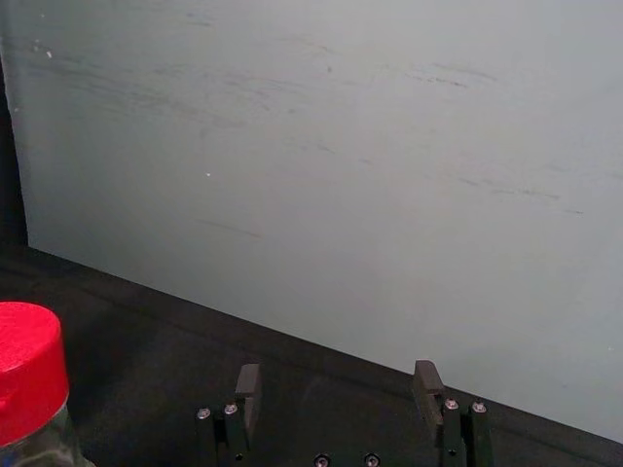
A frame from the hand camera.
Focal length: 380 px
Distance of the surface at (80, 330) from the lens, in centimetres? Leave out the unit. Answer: 36.3
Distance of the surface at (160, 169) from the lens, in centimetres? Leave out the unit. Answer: 68.1
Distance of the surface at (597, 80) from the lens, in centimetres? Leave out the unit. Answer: 48.2
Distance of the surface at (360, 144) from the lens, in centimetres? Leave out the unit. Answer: 58.2
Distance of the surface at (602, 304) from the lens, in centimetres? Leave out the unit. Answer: 57.5
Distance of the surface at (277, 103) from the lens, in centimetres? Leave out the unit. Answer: 59.1
